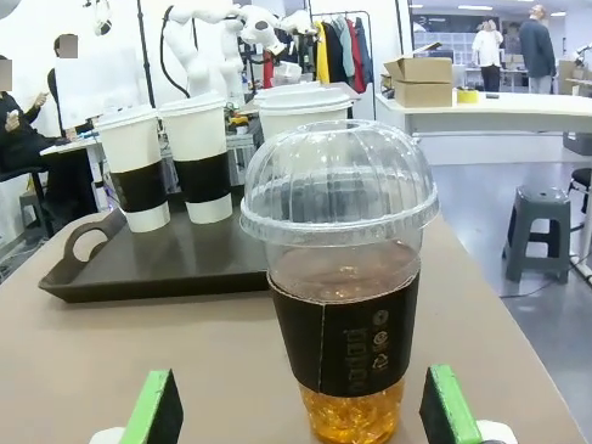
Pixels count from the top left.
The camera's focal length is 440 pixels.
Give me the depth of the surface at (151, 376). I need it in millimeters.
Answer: 122 mm
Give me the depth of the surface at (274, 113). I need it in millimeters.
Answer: 496 mm
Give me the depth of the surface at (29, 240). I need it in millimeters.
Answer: 3144 mm
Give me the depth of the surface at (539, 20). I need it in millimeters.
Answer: 4676 mm
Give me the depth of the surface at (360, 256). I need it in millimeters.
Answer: 176 mm
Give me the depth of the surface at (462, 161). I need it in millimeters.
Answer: 4159 mm
